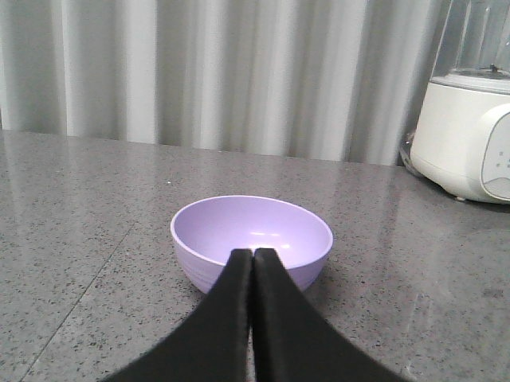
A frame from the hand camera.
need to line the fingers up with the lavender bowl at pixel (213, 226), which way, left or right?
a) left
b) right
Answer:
a) left
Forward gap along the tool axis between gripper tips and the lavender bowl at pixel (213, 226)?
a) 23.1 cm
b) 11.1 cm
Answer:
a) 23.1 cm
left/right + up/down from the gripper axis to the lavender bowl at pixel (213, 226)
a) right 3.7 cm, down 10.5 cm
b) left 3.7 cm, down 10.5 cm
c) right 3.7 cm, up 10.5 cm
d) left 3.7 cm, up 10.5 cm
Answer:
b) left 3.7 cm, down 10.5 cm
